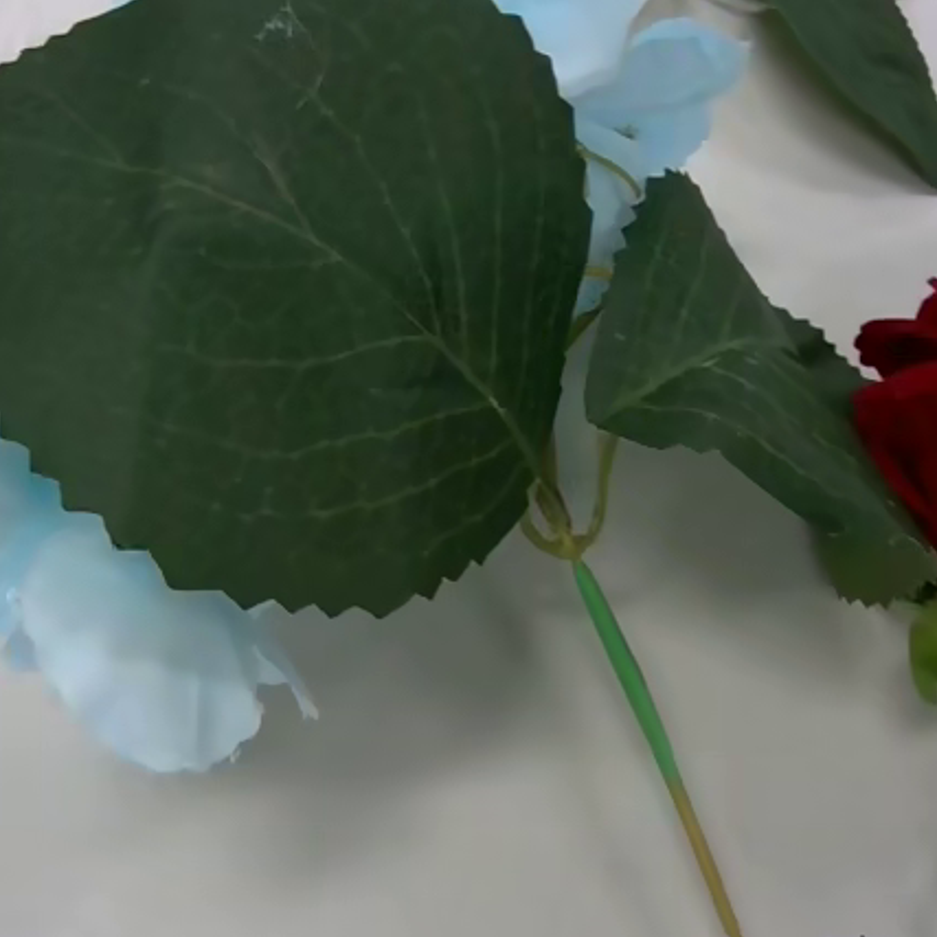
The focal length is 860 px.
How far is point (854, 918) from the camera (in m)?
0.161
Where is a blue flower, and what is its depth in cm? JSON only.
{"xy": [152, 672], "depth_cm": 10.6}
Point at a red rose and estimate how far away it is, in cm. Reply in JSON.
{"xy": [909, 424], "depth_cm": 14.2}
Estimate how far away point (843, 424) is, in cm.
14.2
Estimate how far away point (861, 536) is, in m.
0.130
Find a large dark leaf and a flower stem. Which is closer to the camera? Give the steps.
Large dark leaf: pixel (301, 273), depth ~ 10.5 cm
Flower stem: pixel (626, 668), depth ~ 17.0 cm
Depths: 10.5 < 17.0
Closer: large dark leaf
